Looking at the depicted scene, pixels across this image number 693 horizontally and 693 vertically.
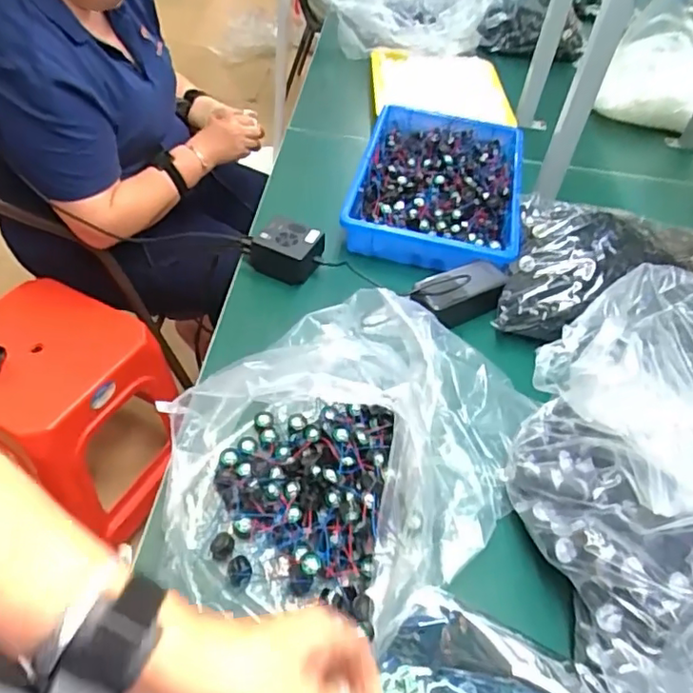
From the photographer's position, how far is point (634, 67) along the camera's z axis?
136.4 cm

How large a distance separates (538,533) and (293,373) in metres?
0.274

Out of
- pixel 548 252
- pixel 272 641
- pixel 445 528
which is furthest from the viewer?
pixel 548 252

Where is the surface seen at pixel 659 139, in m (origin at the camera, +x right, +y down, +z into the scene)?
(0.638, -0.422, 1.233)

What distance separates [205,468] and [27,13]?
75.4 cm

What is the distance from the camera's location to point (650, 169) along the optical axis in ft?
3.901

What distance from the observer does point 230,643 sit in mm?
302

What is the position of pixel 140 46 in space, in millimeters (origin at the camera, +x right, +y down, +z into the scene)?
(-388, -565, 1138)

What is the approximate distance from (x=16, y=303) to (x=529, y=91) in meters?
1.058

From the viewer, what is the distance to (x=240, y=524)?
1.855 ft

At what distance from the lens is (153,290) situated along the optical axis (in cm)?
117.9

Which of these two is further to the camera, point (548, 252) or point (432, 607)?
point (548, 252)

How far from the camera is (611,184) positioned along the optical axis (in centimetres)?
102.0

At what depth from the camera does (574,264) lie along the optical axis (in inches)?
29.96

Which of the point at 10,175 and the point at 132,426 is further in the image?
the point at 132,426

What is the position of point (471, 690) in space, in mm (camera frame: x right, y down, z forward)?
(101, 277, 486)

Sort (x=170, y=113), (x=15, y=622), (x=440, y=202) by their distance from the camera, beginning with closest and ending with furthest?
1. (x=15, y=622)
2. (x=440, y=202)
3. (x=170, y=113)

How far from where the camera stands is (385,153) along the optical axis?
1.021 metres

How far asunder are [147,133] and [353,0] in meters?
0.773

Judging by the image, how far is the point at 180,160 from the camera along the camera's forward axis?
1.072 metres

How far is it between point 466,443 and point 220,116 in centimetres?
80.4

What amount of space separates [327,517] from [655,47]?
1.316 meters
